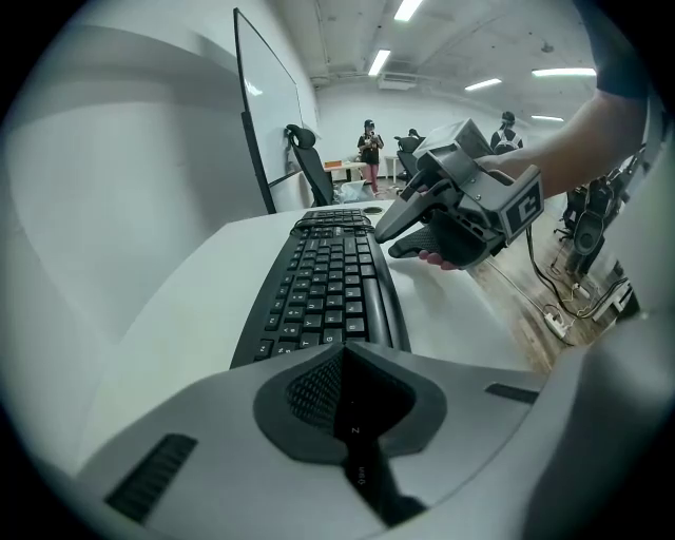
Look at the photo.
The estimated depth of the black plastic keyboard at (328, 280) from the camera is 19 centimetres.
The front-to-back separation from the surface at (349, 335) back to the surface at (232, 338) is 2 centimetres.
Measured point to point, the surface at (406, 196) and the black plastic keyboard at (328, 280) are 13 centimetres apart.
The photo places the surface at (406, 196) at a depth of 17 centimetres.
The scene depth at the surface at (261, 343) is 13 centimetres.
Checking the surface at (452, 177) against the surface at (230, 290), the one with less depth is the surface at (452, 177).
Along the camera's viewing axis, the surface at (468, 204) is 11 centimetres out.
